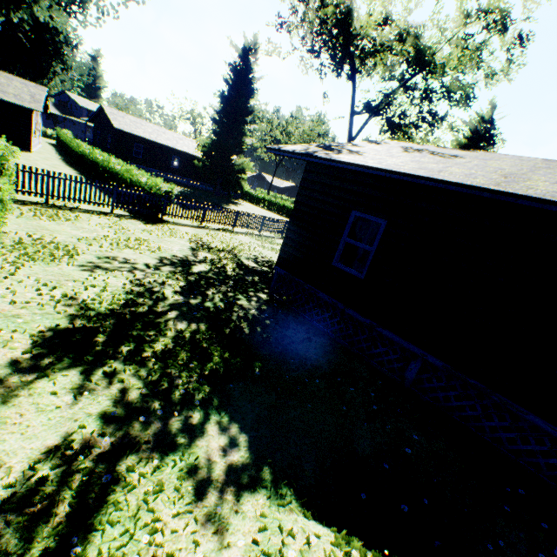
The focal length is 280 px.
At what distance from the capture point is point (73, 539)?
251 cm

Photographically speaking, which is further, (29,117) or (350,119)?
(29,117)

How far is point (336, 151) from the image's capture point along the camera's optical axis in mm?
7633

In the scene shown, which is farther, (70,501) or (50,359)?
(50,359)

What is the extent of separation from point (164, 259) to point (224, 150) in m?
33.4

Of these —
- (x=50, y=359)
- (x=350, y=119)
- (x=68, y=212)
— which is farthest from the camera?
(x=350, y=119)

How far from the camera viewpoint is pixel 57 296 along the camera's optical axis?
595 centimetres

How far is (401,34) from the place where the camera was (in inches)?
731

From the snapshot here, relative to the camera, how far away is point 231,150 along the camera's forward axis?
38.3m

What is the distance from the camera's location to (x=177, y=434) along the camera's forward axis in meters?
3.80

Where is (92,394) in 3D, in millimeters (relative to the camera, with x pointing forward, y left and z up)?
(3990, 2662, -1665)

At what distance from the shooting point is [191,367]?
16.6ft

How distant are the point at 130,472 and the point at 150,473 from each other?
8.9 inches

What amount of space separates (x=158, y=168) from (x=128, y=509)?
42019 mm

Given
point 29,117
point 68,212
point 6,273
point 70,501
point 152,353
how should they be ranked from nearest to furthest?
point 70,501
point 152,353
point 6,273
point 68,212
point 29,117

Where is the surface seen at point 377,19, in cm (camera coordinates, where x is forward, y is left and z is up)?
(1839, -652, 1710)

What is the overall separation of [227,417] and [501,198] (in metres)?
5.54

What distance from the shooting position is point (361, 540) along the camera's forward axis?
122 inches

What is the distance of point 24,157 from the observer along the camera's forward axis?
21.6 meters

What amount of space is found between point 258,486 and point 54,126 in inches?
3481

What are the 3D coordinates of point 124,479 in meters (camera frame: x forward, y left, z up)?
(3.11, 1.72, -2.25)

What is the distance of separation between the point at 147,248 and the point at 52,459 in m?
8.26

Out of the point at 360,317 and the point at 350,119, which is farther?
the point at 350,119
